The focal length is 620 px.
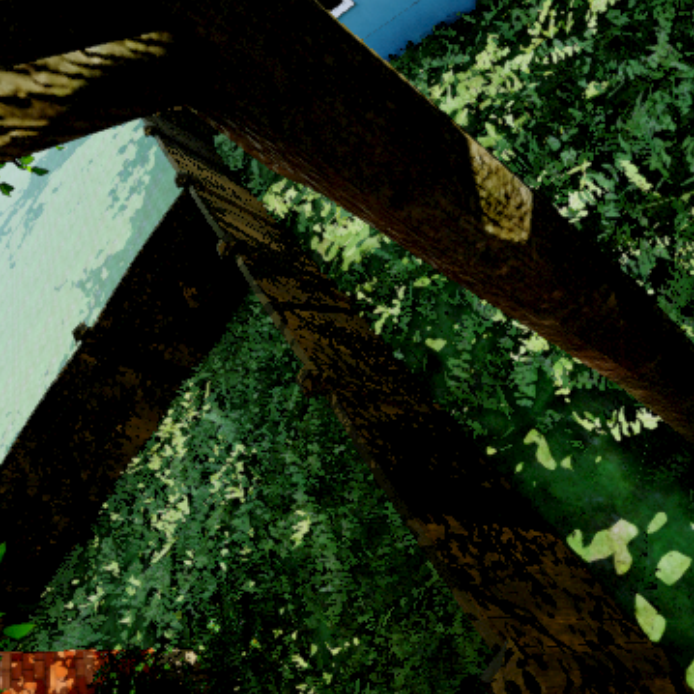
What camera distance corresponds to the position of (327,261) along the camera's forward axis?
11.6 m

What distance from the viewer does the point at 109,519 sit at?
14.3m

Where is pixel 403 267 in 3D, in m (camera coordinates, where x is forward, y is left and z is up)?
(9.79, -0.94, 1.31)

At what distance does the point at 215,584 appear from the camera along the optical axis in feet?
35.1

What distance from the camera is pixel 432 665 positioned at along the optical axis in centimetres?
721

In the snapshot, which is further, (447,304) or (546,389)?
(447,304)

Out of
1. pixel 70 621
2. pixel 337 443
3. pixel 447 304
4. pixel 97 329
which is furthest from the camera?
pixel 70 621

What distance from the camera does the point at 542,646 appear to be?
4541 millimetres

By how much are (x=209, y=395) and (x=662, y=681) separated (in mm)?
9646

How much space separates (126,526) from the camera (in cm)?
1353

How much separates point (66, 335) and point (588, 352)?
2055 centimetres

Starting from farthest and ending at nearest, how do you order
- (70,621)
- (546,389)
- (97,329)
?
1. (70,621)
2. (97,329)
3. (546,389)

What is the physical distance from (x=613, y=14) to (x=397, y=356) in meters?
5.97

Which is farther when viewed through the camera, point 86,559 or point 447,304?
point 86,559

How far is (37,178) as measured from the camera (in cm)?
3351

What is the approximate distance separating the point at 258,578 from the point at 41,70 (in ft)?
32.2

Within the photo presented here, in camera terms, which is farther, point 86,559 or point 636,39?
point 86,559

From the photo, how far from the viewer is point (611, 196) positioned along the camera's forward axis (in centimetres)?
717

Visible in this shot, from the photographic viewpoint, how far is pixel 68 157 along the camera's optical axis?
30496mm

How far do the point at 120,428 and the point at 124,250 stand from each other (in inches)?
318

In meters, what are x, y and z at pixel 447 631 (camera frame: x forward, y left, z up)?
(7.12, -1.16, -3.01)

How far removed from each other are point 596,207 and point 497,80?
11.7 feet

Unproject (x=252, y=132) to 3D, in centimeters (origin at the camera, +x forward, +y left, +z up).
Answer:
(160, 24, 56)
